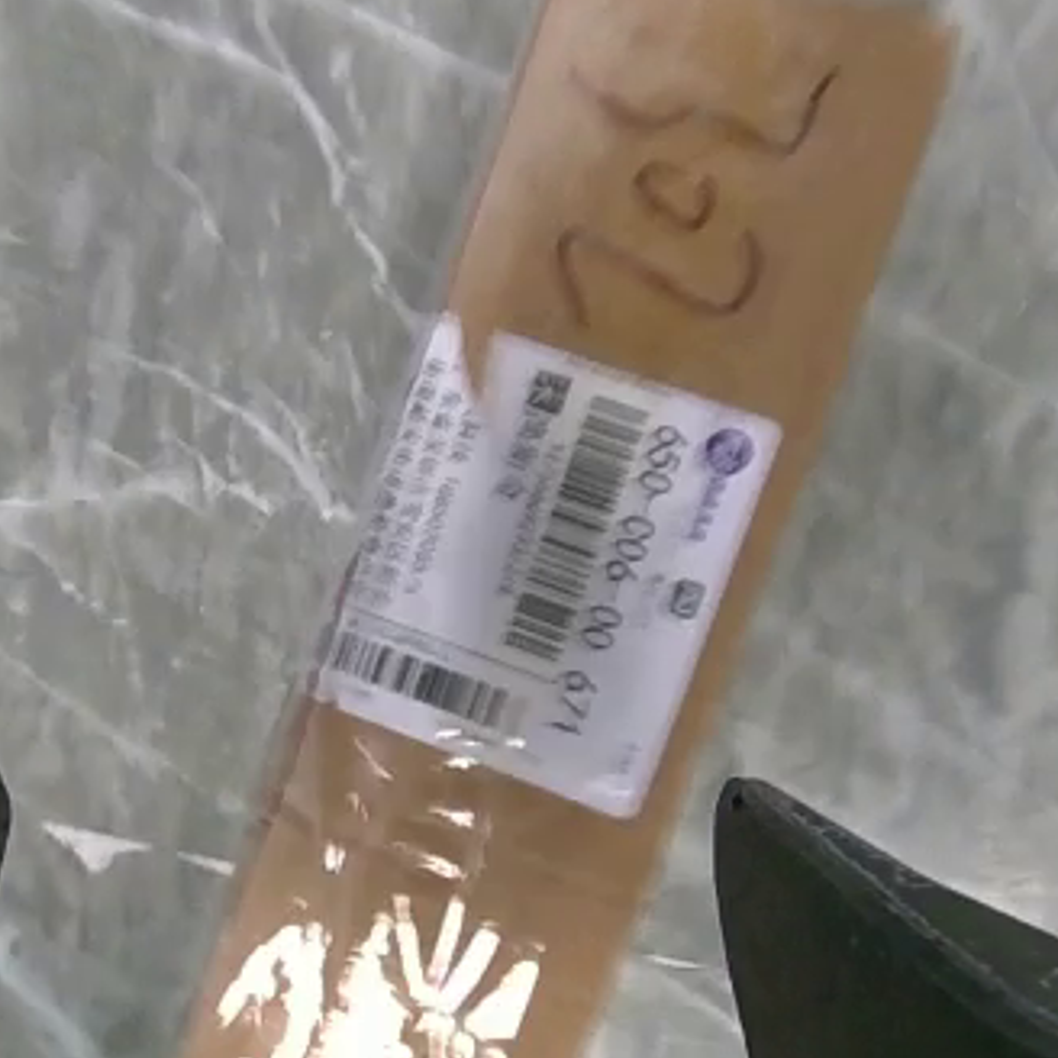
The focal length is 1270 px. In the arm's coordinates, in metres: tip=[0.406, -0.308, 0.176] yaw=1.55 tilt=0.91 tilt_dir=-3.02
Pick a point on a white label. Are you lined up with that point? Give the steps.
White label: at (556, 524)
Going straight down, the gripper lands at: (460, 756)
Gap right in the image ~ 0.017 m
Gap up in the image ~ 0.042 m
Image right, in the arm's axes = (cos(yaw), sin(yaw)) = (cos(1.55), sin(1.55)) = (0.021, 1.000)
Image up, in the arm's axes = (-sin(yaw), cos(yaw)) = (-1.000, 0.021)
Move = gap right * image right + gap up * image up = 0.017 * (0.021, 1.000) + 0.042 * (-1.000, 0.021) = (-0.042, 0.018) m
Goal = tip + move = (0.406, -0.308) + (-0.042, 0.018) = (0.364, -0.290) m
Distance to move = sqrt((-0.042)**2 + 0.018**2) = 0.046 m
Lined up (within 0.02 m)? 0.046 >= 0.02, so no
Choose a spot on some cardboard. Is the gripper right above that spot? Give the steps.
Cardboard: at (714, 130)
Going straight down, the gripper lands at: (460, 756)
Gap right in the image ~ 0.045 m
Gap up in the image ~ 0.111 m
Image right, in the arm's axes = (cos(yaw), sin(yaw)) = (cos(1.55), sin(1.55)) = (0.021, 1.000)
Image up, in the arm's axes = (-sin(yaw), cos(yaw)) = (-1.000, 0.021)
Move = gap right * image right + gap up * image up = 0.045 * (0.021, 1.000) + 0.111 * (-1.000, 0.021) = (-0.110, 0.047) m
Goal = tip + move = (0.406, -0.308) + (-0.110, 0.047) = (0.296, -0.261) m
Distance to move = sqrt((-0.110)**2 + 0.047**2) = 0.120 m
Lined up (within 0.02 m)? 0.120 >= 0.02, so no
